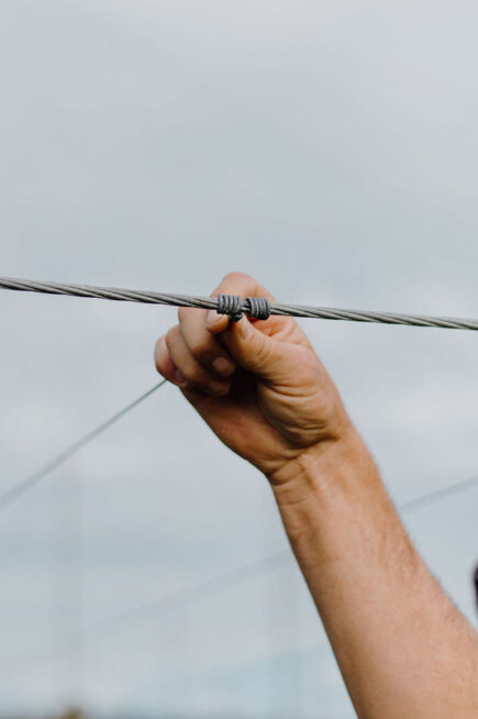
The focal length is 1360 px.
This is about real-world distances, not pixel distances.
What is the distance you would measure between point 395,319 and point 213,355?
18 cm

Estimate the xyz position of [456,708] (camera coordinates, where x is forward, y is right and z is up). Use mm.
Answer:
(1296, 203, -324)

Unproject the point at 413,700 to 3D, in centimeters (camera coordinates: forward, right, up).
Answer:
(129, 16, -32)

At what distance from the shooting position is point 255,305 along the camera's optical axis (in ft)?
4.02

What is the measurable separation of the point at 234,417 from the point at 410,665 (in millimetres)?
289

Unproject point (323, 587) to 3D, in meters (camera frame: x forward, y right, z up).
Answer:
(1.33, 0.08, -0.22)

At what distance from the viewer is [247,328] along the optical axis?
4.04 feet

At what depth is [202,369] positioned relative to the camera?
1.28m

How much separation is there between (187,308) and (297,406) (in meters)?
0.15

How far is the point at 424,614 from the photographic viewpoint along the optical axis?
4.40 ft

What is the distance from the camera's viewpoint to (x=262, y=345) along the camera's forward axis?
1254 millimetres

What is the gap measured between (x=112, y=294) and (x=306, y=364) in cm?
22

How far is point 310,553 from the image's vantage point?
1354 millimetres

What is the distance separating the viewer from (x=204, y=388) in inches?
52.1

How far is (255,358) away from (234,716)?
20.7 ft

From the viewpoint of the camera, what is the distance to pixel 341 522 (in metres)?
1.34

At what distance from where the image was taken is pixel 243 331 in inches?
48.4

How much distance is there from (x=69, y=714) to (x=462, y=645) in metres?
7.40
